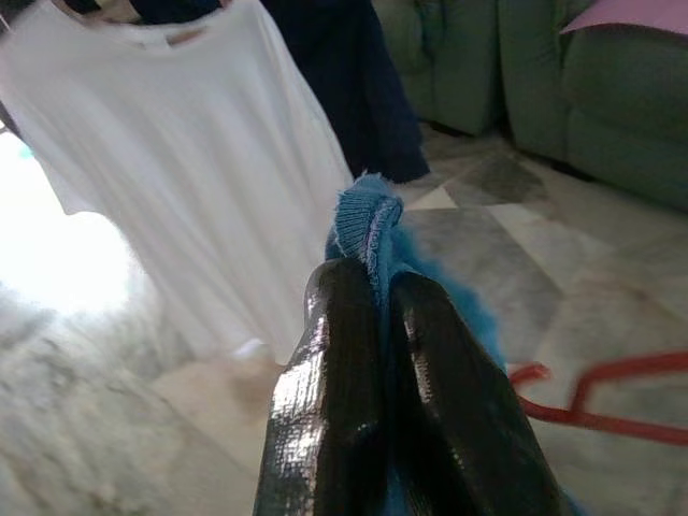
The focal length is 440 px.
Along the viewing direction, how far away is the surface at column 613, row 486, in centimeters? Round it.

78cm.

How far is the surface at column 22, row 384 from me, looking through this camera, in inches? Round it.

45in.

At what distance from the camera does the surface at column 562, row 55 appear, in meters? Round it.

0.91m.

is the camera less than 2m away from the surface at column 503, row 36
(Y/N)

Y.

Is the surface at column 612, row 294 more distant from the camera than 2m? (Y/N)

N.

